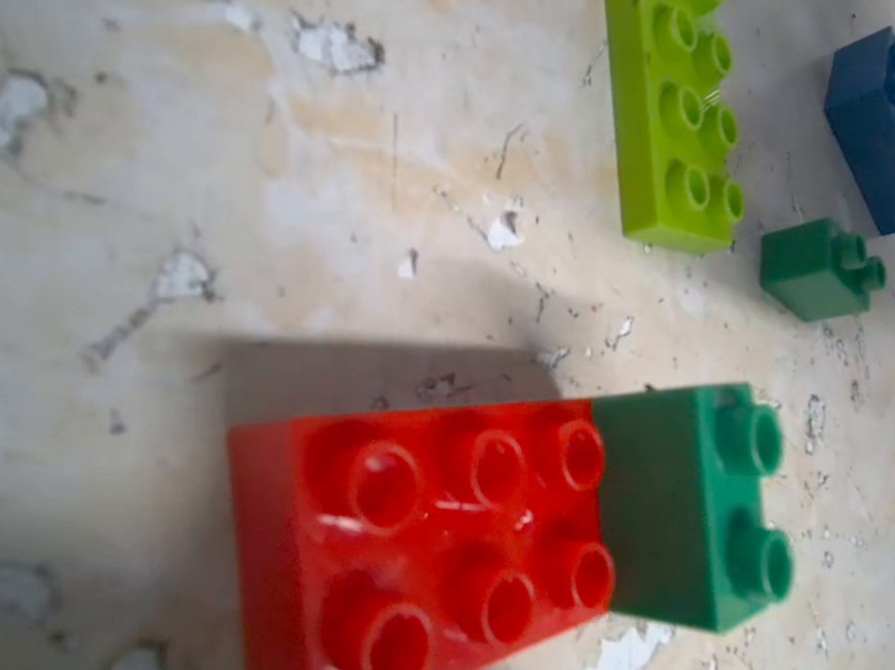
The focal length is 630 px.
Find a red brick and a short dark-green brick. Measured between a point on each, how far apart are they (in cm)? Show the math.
Red brick: pixel (418, 550), depth: about 7.5 cm
Short dark-green brick: pixel (689, 508), depth: about 9.2 cm
Gap across the image: about 3.7 cm
Depth gap = 9.2 - 7.5 = 1.7 cm
Distance = sqrt(gap across the image^2 + depth gap^2) = sqrt(3.7^2 + 1.7^2) = 4.1 cm
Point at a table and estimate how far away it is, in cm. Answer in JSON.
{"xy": [34, 224], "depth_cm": 6.7}
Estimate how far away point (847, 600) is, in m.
0.208
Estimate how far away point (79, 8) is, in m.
0.072
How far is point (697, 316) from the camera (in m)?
0.156
